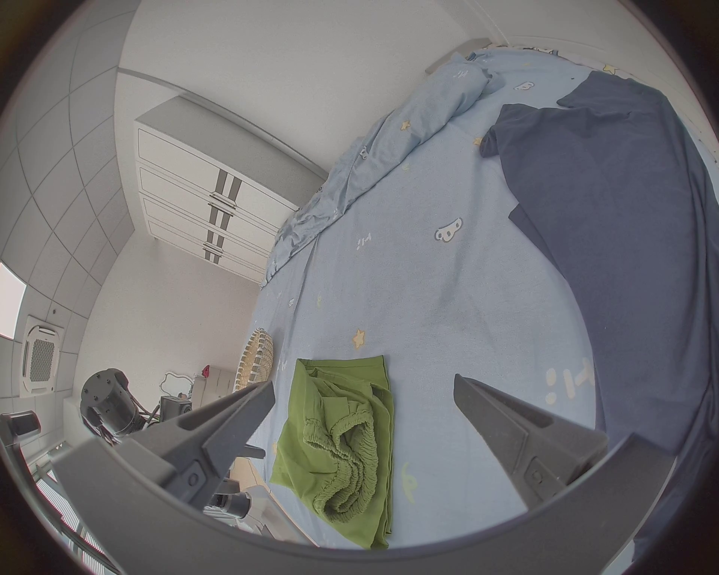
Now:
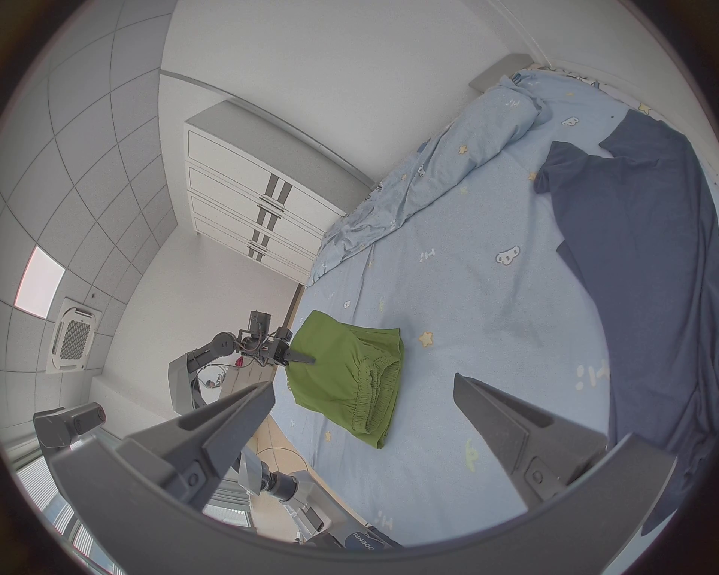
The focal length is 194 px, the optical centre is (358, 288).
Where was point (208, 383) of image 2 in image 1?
[180, 396]
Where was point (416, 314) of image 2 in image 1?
[350, 309]
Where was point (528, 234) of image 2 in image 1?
[473, 204]
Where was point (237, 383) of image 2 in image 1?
[206, 393]
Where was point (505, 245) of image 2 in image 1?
[446, 219]
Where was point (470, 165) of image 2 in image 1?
[413, 141]
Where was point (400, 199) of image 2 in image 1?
[342, 185]
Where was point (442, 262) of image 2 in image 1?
[378, 248]
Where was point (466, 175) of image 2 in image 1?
[410, 152]
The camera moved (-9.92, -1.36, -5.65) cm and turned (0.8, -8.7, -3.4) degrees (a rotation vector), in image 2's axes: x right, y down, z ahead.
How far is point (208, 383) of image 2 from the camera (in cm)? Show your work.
In image 1: (180, 396)
Lens distortion: too large to triangulate
Estimated depth ≈ 259.2 cm
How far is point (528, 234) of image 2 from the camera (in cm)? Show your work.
In image 1: (473, 204)
Lens distortion: too large to triangulate
Estimated depth ≈ 28.7 cm
